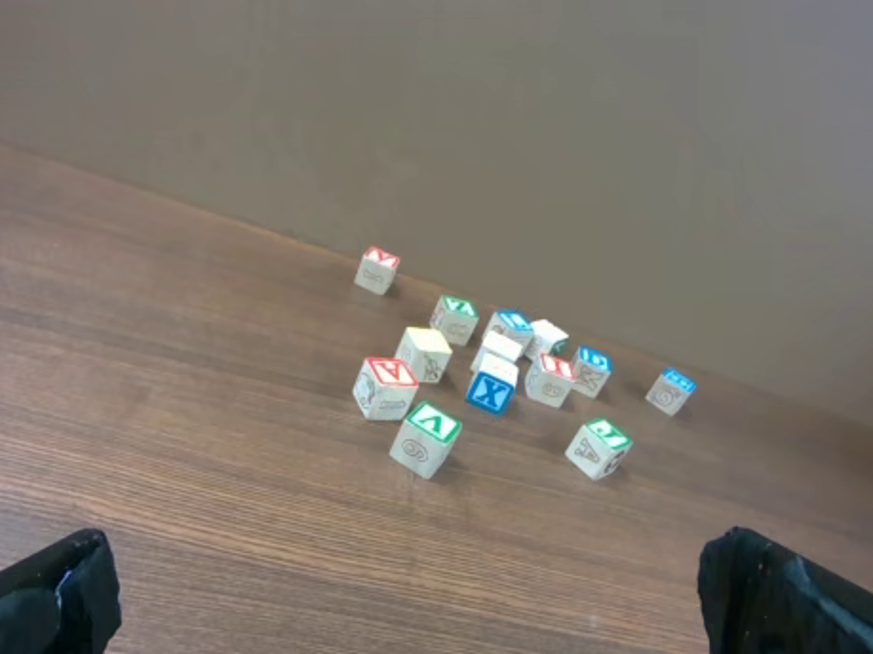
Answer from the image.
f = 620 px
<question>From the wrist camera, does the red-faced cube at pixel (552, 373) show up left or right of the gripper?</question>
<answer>right</answer>
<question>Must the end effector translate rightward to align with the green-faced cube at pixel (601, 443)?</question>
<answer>yep</answer>
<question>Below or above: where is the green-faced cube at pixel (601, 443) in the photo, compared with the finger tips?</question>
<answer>above</answer>
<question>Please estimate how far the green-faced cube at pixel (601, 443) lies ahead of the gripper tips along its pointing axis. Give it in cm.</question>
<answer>29 cm</answer>
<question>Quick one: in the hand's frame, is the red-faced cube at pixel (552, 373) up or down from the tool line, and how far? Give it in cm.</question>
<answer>down 17 cm</answer>
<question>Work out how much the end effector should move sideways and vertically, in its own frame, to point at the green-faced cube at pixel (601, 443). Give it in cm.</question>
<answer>right 13 cm, down 19 cm</answer>
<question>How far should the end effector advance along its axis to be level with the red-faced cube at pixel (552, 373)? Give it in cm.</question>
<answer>37 cm</answer>
